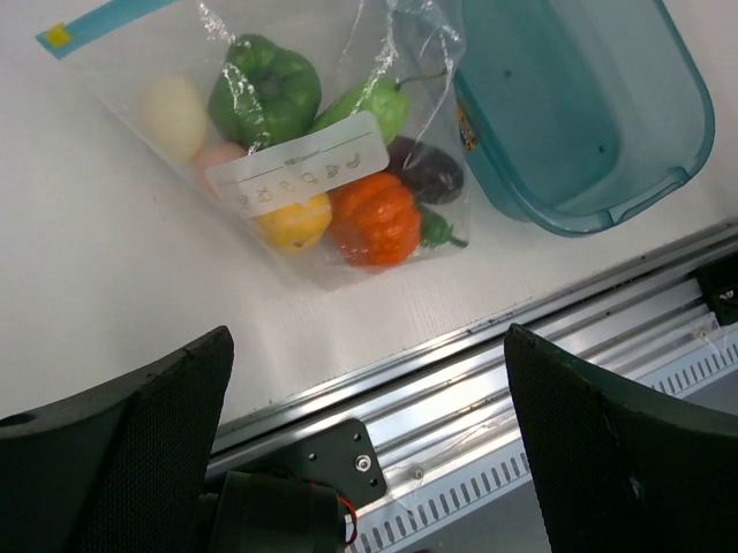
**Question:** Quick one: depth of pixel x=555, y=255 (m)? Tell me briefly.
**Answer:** That's 0.463 m.

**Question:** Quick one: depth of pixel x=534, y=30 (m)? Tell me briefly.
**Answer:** That's 0.496 m.

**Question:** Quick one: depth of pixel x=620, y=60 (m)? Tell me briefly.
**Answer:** That's 0.483 m.

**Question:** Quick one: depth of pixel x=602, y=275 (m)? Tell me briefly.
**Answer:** That's 0.473 m.

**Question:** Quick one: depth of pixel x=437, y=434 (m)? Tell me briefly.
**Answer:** That's 0.405 m.

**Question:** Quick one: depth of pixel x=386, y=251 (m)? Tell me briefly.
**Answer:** That's 0.333 m.

